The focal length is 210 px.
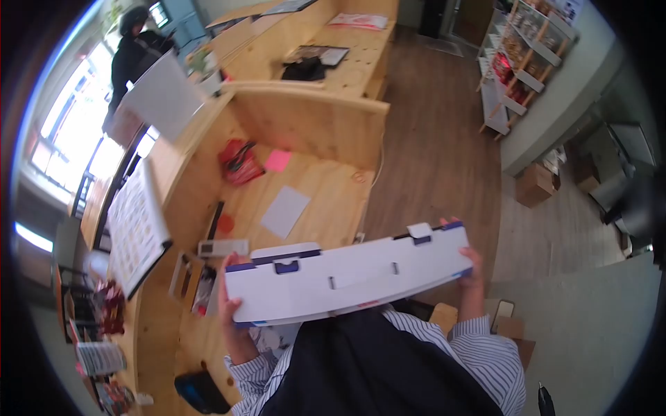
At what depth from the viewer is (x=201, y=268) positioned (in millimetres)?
492

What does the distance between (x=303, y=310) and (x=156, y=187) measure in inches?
17.53

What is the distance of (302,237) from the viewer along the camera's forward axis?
24.15 inches

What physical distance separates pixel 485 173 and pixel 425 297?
1.25m

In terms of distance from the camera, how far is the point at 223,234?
62.2 cm

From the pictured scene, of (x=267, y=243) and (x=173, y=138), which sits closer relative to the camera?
(x=173, y=138)

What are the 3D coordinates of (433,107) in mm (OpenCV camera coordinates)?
(898, -1092, 1794)

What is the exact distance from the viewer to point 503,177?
152.6 cm

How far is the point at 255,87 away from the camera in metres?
0.45

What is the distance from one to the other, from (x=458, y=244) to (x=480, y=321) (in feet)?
0.58

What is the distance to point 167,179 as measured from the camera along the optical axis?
14.61 inches

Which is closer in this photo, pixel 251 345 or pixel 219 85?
pixel 251 345

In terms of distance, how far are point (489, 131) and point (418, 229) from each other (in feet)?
6.54

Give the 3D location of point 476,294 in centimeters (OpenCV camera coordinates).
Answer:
(26.6, 15.7, 34.9)

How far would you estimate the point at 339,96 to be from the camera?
431 mm

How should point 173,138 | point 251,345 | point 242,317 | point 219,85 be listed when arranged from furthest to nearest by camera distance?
1. point 219,85
2. point 173,138
3. point 251,345
4. point 242,317

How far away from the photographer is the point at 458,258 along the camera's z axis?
0.35 metres

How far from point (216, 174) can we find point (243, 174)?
97 mm

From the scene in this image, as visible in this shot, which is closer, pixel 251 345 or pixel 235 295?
pixel 235 295

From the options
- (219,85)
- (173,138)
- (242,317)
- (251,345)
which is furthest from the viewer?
(219,85)

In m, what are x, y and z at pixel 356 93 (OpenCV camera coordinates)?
(0.057, -0.562, 0.855)

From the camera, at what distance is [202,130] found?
428 millimetres

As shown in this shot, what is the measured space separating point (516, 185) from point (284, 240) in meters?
1.92
